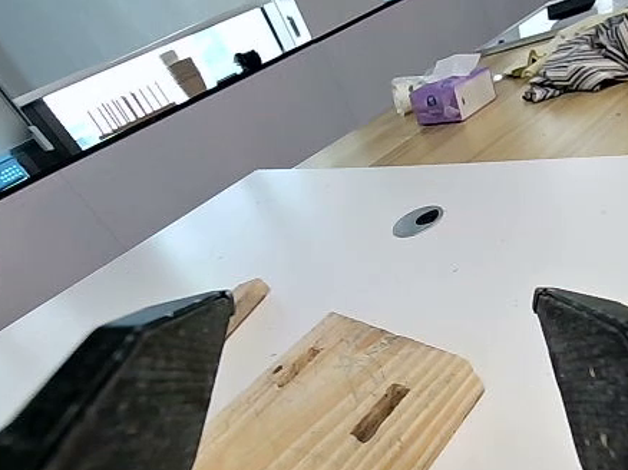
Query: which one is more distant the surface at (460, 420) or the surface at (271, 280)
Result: The surface at (271, 280)
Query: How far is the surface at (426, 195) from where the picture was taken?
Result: 47.5 cm
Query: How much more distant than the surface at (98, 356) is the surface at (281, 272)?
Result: 42.4 cm
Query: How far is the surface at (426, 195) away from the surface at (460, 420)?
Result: 30.9 cm
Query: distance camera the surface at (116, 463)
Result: 6.3 cm
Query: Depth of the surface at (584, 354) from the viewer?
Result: 7.1 cm
